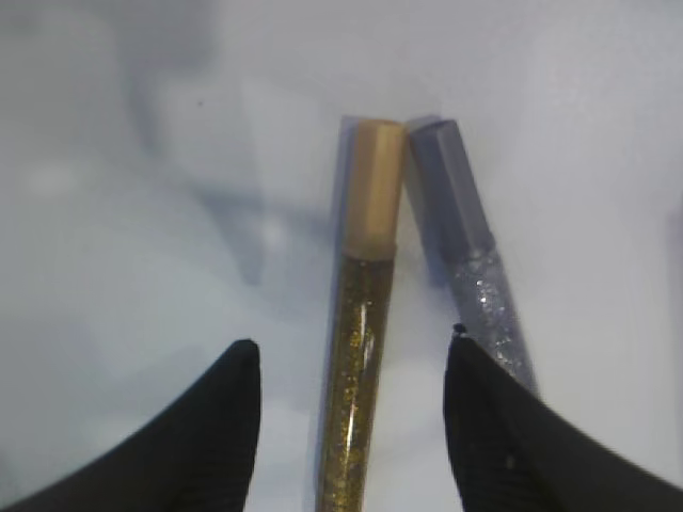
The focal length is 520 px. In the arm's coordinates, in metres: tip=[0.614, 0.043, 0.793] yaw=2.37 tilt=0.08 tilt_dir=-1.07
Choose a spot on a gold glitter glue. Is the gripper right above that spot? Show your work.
Gold glitter glue: at (363, 319)
Where the gripper would land: (356, 343)
Error right in the picture ≈ 0.002 m
Error up in the picture ≈ 0.007 m
Picture right, in the arm's axes = (cos(yaw), sin(yaw)) = (cos(2.37), sin(2.37)) = (-0.717, 0.697)
Picture up, in the arm's axes = (-sin(yaw), cos(yaw)) = (-0.697, -0.717)
Move = error right × picture right + error up × picture up = 0.002 × (-0.717, 0.697) + 0.007 × (-0.697, -0.717) = (-0.006, -0.004) m
Goal = tip + move = (0.614, 0.043) + (-0.006, -0.004) = (0.608, 0.039) m
Distance to move = √((-0.006)² + (-0.004)²) = 0.007 m
Lined up (within 0.02 m)? 0.007 < 0.02, so yes
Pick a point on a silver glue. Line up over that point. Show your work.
Silver glue: at (460, 229)
Where the gripper would land: (356, 343)
Error right in the picture ≈ 0.024 m
Error up in the picture ≈ 0.031 m
Picture right, in the arm's axes = (cos(yaw), sin(yaw)) = (cos(2.37), sin(2.37)) = (-0.717, 0.697)
Picture up, in the arm's axes = (-sin(yaw), cos(yaw)) = (-0.697, -0.717)
Move = error right × picture right + error up × picture up = 0.024 × (-0.717, 0.697) + 0.031 × (-0.697, -0.717) = (-0.039, -0.005) m
Goal = tip + move = (0.614, 0.043) + (-0.039, -0.005) = (0.575, 0.038) m
Distance to move = √((-0.039)² + (-0.005)²) = 0.039 m
Lined up to begin with (within 0.02 m)? 0.039 ≥ 0.02, so no
